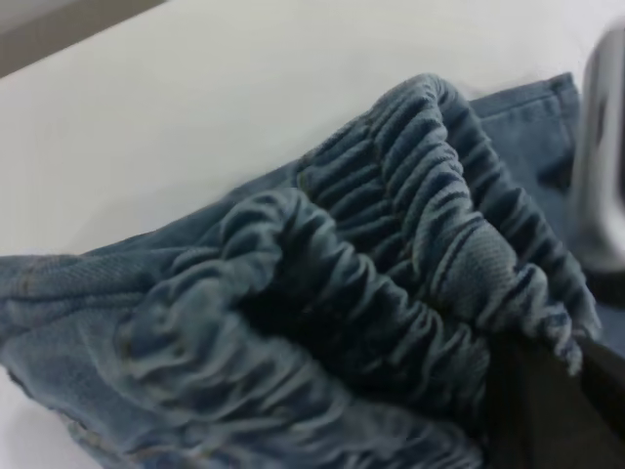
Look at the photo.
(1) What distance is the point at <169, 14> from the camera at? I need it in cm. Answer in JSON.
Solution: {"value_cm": 33.8}
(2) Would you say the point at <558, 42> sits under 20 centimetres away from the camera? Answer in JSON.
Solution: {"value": false}
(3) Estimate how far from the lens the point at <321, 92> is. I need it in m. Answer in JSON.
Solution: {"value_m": 0.362}
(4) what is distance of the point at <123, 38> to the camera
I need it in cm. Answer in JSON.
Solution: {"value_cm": 32.6}
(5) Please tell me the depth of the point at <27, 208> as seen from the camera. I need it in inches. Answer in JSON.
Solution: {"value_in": 11.4}
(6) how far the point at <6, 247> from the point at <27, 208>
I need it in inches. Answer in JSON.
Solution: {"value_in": 0.8}
